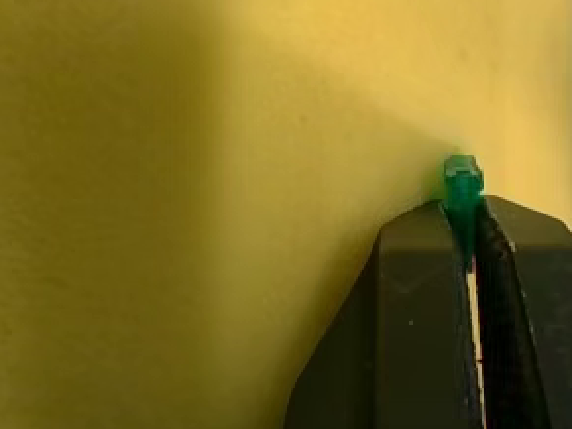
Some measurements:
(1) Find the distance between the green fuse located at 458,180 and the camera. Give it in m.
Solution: 0.098 m
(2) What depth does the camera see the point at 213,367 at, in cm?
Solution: 7.0 cm
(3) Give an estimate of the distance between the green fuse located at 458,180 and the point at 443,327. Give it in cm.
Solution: 3.4 cm
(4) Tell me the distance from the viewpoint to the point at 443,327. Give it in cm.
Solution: 6.8 cm
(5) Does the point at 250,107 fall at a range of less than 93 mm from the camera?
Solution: Yes
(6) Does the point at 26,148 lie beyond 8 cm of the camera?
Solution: No
